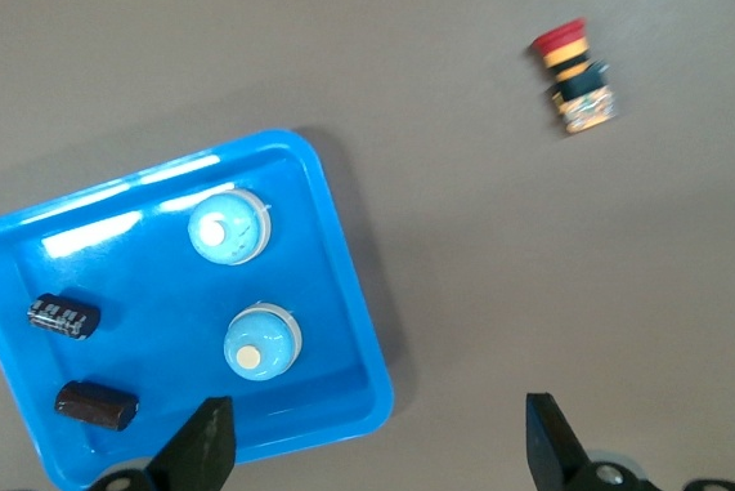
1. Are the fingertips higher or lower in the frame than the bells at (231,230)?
lower
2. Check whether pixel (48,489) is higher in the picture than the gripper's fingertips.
no
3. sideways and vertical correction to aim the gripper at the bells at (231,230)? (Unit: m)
0.129 metres left and 0.027 metres up
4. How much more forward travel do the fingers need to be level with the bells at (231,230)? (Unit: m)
0.232 metres
